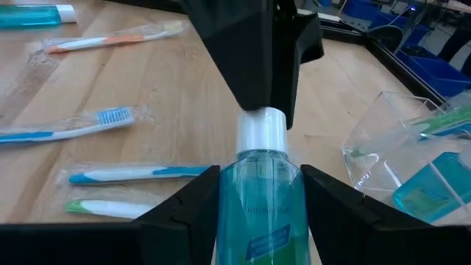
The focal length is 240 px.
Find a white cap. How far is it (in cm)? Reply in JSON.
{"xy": [262, 122], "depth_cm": 9.8}
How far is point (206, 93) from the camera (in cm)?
29.2
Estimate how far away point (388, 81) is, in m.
0.433
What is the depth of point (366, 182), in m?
0.239
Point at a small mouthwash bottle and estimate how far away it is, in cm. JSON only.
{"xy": [262, 236], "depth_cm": 8.2}
